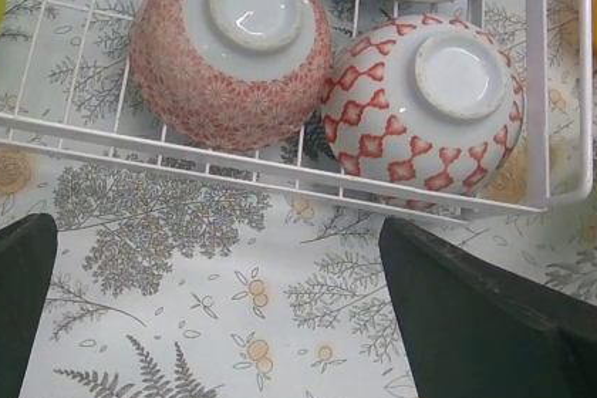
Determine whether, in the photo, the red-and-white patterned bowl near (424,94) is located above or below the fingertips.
above
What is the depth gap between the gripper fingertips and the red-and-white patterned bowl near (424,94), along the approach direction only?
roughly 0.121 m
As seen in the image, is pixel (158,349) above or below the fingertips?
below
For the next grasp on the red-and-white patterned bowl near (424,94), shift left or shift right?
right
